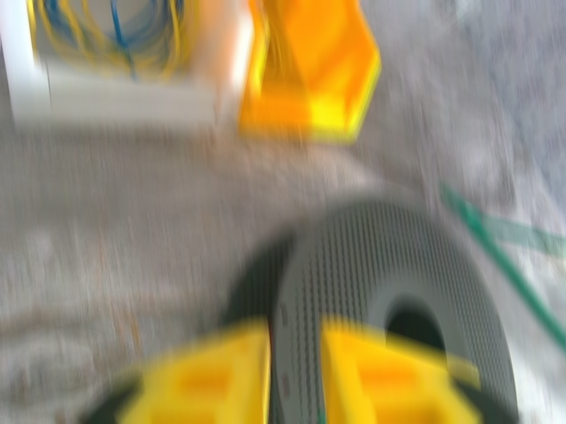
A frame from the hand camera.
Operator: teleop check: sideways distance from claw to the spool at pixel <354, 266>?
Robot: Right by 35 mm.
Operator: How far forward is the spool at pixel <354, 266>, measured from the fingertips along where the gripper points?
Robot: 96 mm.
